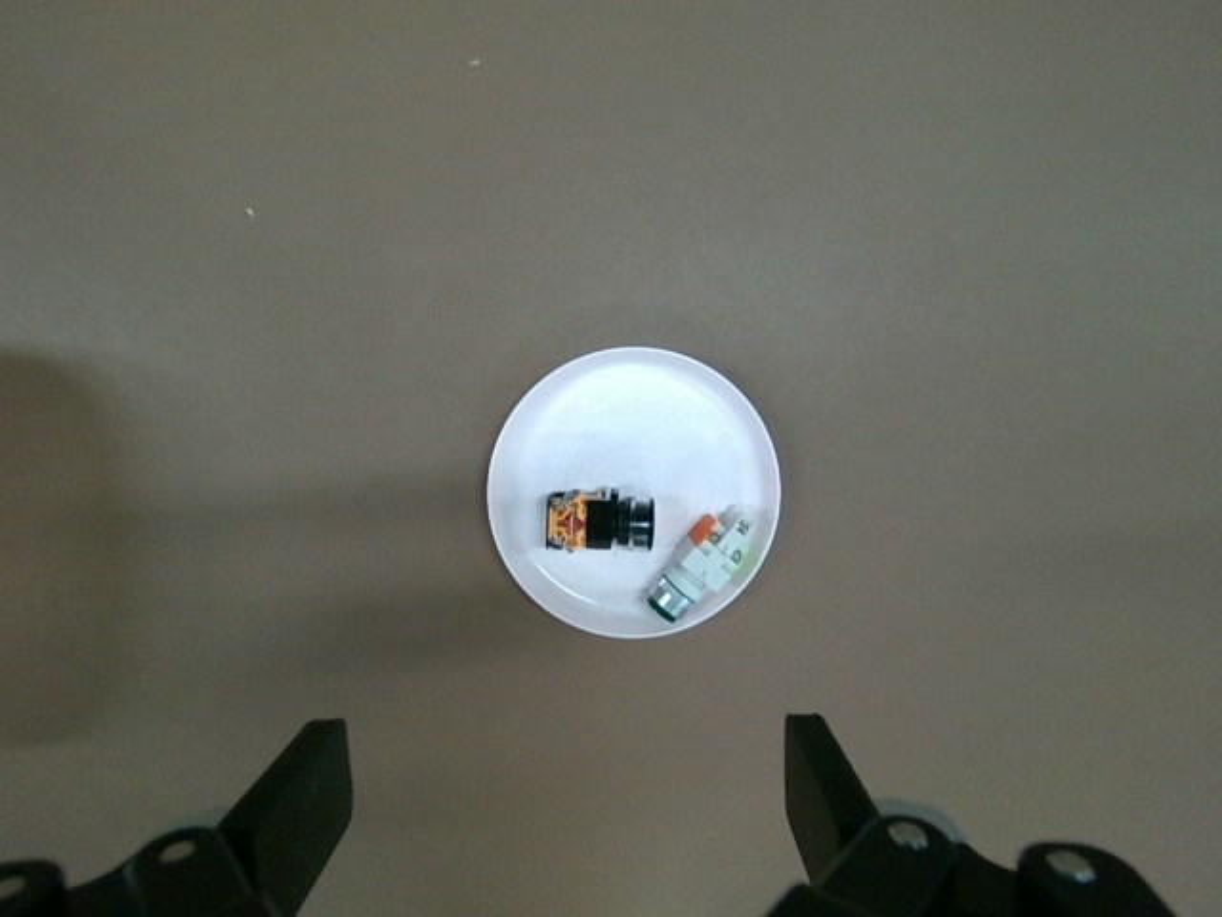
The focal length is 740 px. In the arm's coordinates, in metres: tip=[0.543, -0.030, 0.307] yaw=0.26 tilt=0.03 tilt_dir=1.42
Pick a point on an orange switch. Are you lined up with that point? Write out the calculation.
Orange switch: pixel (592, 520)
Going straight down, the gripper lands at: (587, 517)
Offset right in the picture ≈ 0.003 m
Offset up in the picture ≈ -0.002 m
Picture right, in the arm's axes = (cos(yaw), sin(yaw)) = (cos(0.26), sin(0.26)) = (0.966, 0.257)
Picture up, in the arm's axes = (-sin(yaw), cos(yaw)) = (-0.257, 0.966)
Move = offset right × picture right + offset up × picture up = 0.003 × (0.966, 0.257) + (-0.002) × (-0.257, 0.966) = (0.003, -0.001) m
Goal = tip + move = (0.543, -0.030) + (0.003, -0.001) = (0.546, -0.031) m
Distance to move = √(0.003² + (-0.001)²) = 0.003 m
Lined up (within 0.02 m)? 0.003 < 0.02, so yes
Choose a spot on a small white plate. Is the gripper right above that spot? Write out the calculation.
Small white plate: pixel (573, 411)
Going straight down, the gripper lands at: (587, 517)
Offset right in the picture ≈ -0.008 m
Offset up in the picture ≈ 0.064 m
Picture right, in the arm's axes = (cos(yaw), sin(yaw)) = (cos(0.26), sin(0.26)) = (0.966, 0.257)
Picture up, in the arm's axes = (-sin(yaw), cos(yaw)) = (-0.257, 0.966)
Move = offset right × picture right + offset up × picture up = -0.008 × (0.966, 0.257) + 0.064 × (-0.257, 0.966) = (-0.024, 0.060) m
Goal = tip + move = (0.543, -0.030) + (-0.024, 0.060) = (0.519, 0.030) m
Distance to move = √((-0.024)² + 0.060²) = 0.065 m
Lined up (within 0.02 m)? 0.065 ≥ 0.02, so no
